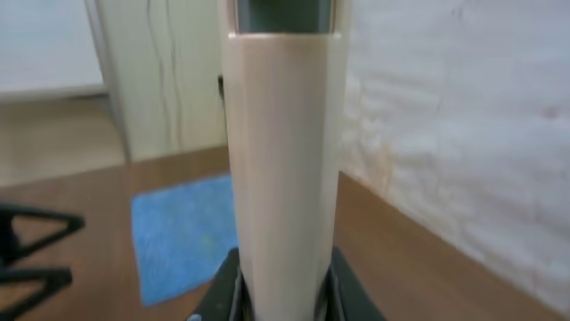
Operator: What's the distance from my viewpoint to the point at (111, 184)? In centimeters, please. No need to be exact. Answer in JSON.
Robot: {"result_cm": 71}
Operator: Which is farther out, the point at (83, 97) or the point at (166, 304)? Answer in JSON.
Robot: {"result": "point at (83, 97)"}
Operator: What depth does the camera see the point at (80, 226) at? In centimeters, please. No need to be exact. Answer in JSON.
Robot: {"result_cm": 31}
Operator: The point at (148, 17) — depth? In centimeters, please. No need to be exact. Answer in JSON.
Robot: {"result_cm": 130}
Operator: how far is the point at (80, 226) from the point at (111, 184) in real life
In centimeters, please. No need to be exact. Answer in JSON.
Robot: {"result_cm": 45}
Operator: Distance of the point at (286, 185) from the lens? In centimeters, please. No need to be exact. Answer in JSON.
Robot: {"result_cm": 6}
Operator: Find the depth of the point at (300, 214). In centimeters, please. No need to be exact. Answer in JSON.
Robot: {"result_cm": 7}
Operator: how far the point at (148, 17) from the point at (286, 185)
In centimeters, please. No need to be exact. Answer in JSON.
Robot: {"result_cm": 153}
